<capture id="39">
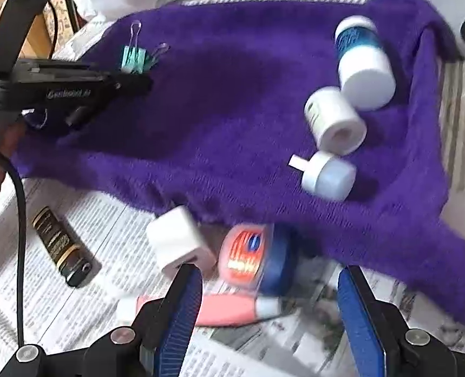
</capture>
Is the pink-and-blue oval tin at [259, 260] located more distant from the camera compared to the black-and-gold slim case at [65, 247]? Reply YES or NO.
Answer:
NO.
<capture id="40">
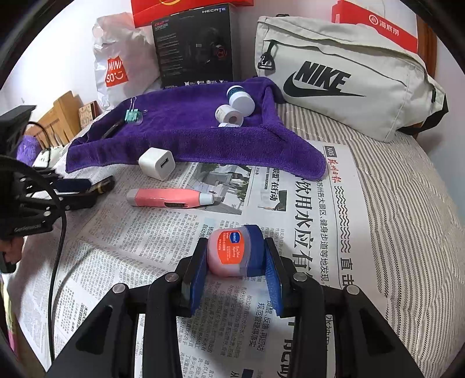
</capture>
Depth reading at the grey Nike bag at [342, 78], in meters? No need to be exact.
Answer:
0.20 m.
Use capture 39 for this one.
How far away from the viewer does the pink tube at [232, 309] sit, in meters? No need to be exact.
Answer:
0.15 m.
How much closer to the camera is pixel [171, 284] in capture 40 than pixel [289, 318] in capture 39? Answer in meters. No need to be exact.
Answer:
0.08 m.
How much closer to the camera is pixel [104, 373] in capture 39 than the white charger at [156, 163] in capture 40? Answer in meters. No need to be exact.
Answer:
0.10 m.
